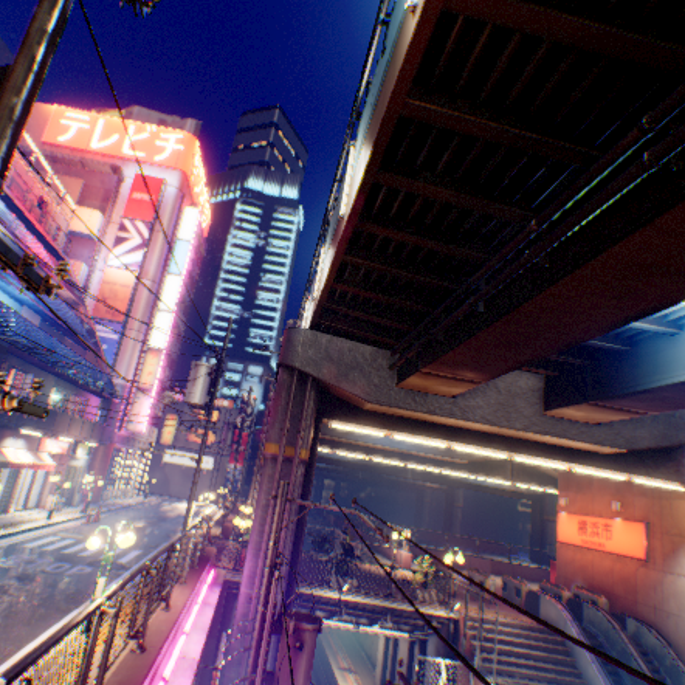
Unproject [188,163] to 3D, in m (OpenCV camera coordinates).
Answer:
(-14.23, -16.42, 44.17)

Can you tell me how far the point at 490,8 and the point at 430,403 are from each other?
45.2ft

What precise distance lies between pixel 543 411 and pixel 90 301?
35.2 meters

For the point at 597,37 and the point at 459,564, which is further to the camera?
the point at 459,564

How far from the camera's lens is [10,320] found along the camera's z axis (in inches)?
760

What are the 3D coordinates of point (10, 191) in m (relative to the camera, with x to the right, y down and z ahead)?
(-18.94, -8.59, 26.58)

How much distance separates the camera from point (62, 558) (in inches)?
702

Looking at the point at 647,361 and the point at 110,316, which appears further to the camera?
the point at 110,316

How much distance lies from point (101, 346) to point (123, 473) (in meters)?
13.6

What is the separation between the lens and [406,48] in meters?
6.31

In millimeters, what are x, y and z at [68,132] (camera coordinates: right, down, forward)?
(-24746, -18960, 42551)

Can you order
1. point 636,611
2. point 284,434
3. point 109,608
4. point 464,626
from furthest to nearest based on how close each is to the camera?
point 636,611 > point 464,626 > point 284,434 > point 109,608

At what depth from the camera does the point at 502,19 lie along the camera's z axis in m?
5.73

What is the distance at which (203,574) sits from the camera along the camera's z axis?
570 inches

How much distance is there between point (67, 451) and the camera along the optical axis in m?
28.8

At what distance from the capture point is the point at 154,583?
798 cm

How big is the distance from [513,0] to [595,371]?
12.9 meters

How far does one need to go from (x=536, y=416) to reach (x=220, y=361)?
12117mm

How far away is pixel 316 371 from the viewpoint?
693 inches

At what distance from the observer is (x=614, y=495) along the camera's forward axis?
25622 millimetres

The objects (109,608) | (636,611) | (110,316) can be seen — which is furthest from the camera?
(110,316)

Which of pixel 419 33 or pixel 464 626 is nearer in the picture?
pixel 419 33

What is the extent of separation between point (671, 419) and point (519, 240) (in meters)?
14.1
